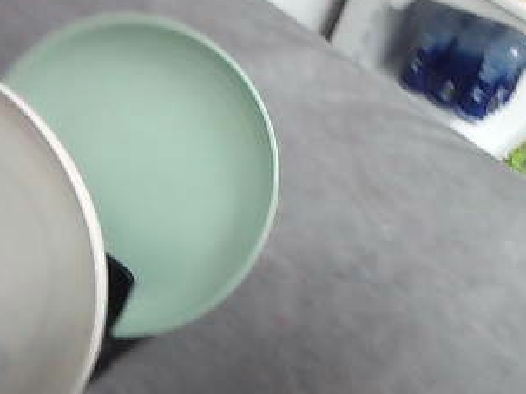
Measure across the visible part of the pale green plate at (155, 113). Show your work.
Actual size ~ 19.7 cm
Opposite edges: (102, 17), (223, 299)
Size in pixels = sqrt((223 - 102)**2 + (299 - 17)**2) = 307 px
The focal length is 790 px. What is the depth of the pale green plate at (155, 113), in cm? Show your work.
Depth = focal length * actual size / size in pixels = 790 * 19.7 / 307 = 50.7 cm
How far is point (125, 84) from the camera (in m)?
0.519
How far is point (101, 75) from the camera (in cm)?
51.7
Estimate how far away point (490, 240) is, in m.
0.816
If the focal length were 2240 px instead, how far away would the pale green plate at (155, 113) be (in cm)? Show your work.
Depth = focal length * actual size / size in pixels = 2240 * 19.7 / 307 = 143.7 cm
